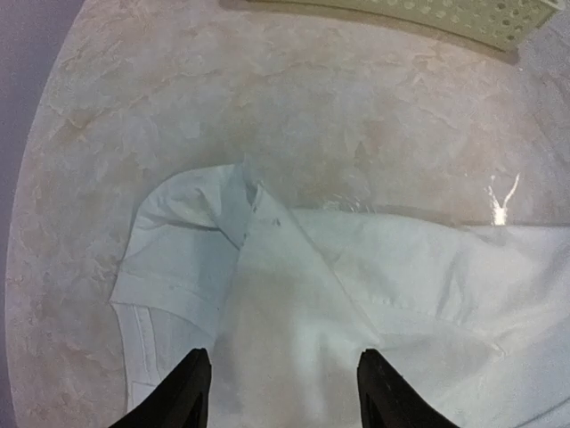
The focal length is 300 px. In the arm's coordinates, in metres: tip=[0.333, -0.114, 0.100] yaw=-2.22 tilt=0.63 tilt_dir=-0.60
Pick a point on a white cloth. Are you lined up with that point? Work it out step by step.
White cloth: pixel (286, 292)
Where the gripper would land, going straight down: (288, 322)
Gap right in the picture: about -0.002 m
Gap up in the picture: about 0.019 m
Picture right, in the arm's axes = (cos(yaw), sin(yaw)) = (cos(-2.22), sin(-2.22)) = (-0.605, -0.797)
Picture up, in the arm's axes = (-sin(yaw), cos(yaw)) = (0.797, -0.605)
Move = gap right * picture right + gap up * picture up = -0.002 * (-0.605, -0.797) + 0.019 * (0.797, -0.605) = (0.016, -0.010) m
Goal = tip + move = (0.333, -0.114) + (0.016, -0.010) = (0.349, -0.124) m
Length of the move = sqrt(0.016^2 + (-0.010)^2) = 0.019 m
Lined up (within 0.02 m)? 0.019 < 0.02, so yes
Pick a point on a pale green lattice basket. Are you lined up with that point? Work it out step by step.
Pale green lattice basket: pixel (495, 22)
Where the gripper would land, going straight down: (288, 322)
Gap right in the picture: about 0.183 m
Gap up in the picture: about 0.230 m
Picture right, in the arm's axes = (cos(yaw), sin(yaw)) = (cos(-2.22), sin(-2.22)) = (-0.605, -0.797)
Picture up, in the arm's axes = (-sin(yaw), cos(yaw)) = (0.797, -0.605)
Move = gap right * picture right + gap up * picture up = 0.183 * (-0.605, -0.797) + 0.230 * (0.797, -0.605) = (0.073, -0.285) m
Goal = tip + move = (0.333, -0.114) + (0.073, -0.285) = (0.406, -0.399) m
Length of the move = sqrt(0.073^2 + (-0.285)^2) = 0.294 m
Lined up (within 0.02 m)? 0.294 >= 0.02, so no
